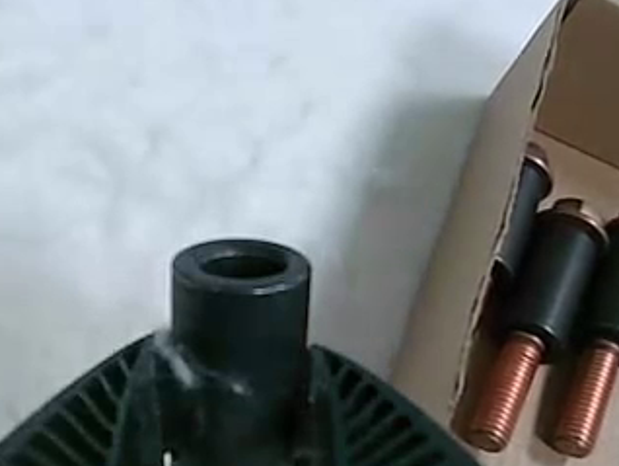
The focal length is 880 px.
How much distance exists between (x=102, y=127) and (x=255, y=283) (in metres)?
0.110

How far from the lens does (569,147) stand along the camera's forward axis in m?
0.258

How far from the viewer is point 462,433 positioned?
20.1 cm

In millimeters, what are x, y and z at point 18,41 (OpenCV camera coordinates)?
(-75, -49, 227)

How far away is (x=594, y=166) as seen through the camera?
256 mm

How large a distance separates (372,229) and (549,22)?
2.71 inches

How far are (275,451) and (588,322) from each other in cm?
11.1

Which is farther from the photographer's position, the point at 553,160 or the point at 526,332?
the point at 553,160

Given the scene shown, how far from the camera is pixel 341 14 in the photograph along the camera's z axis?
265mm

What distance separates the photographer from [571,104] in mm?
247

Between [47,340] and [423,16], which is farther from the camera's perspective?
[423,16]

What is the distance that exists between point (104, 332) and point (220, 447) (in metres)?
0.073

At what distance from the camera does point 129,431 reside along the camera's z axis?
114mm

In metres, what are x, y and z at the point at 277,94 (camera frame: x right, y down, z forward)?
(-0.009, -0.038, 0.242)

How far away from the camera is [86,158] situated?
0.214 meters

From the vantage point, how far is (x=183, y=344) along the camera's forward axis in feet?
0.422

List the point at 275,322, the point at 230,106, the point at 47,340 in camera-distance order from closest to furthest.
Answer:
the point at 275,322, the point at 47,340, the point at 230,106

